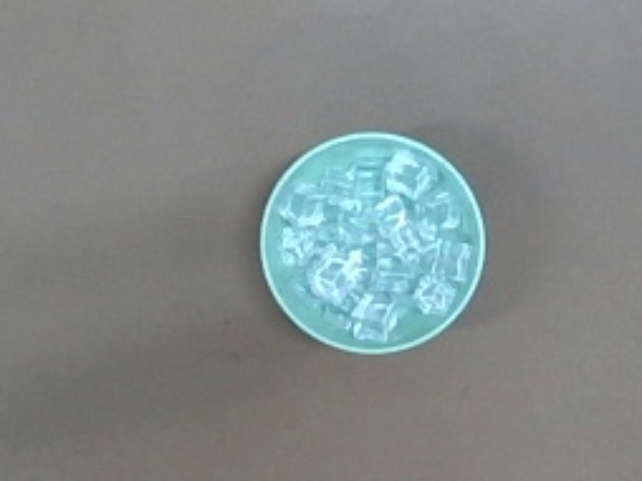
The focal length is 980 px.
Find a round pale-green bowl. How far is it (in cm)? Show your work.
Position in the image: (281, 264)
Opposite edges: (261, 243), (486, 243)
Size in the image = 486 - 261 = 225 px
True size ≈ 13.6 cm
Depth = focal length * true size / size in the image = 980 * 13.6 / 225 = 59.2 cm
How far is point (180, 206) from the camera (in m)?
0.64
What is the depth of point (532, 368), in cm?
64.6
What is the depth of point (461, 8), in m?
0.62
